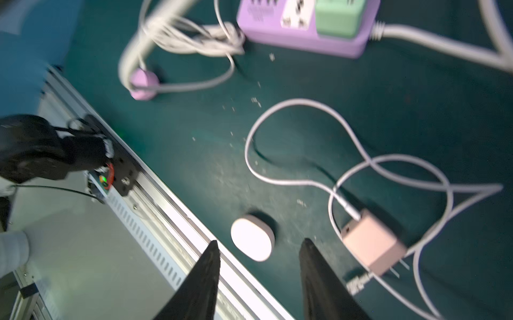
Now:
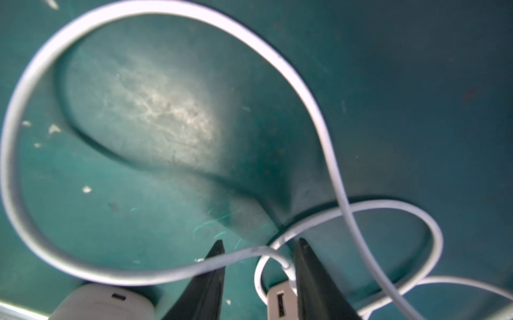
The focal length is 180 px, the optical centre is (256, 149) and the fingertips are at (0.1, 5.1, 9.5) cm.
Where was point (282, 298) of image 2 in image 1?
[349, 229]
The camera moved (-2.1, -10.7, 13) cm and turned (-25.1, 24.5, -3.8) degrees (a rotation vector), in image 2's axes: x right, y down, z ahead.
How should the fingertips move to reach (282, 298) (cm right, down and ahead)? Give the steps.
In image 1: (349, 229)
Lens distortion: small
Without the rotation = (349, 229) rotated by (25.1, -24.5, 3.8) degrees = (258, 143)
Shift in y = 143 - 298 = -155 px
Pixels from centre = 143 - 149 = -6 px
Depth = (focal length * move down - pixels from centre * move ahead) / shift = (180 * (-10.7) - (-6) * 13) / (-155) = (-1926 - (-78)) / (-155) = -1848 / (-155) = 11.9 cm
Right of the camera ≈ 1.7 cm
Down from the camera ≈ 9.2 cm
Offset = (right, down, depth) - fingertips = (1.7, 9.2, 11.9) - (0.1, 5.1, 9.5) = (1.6, 4.1, 2.4) cm
If I closed now, would that point be between the fingertips? no
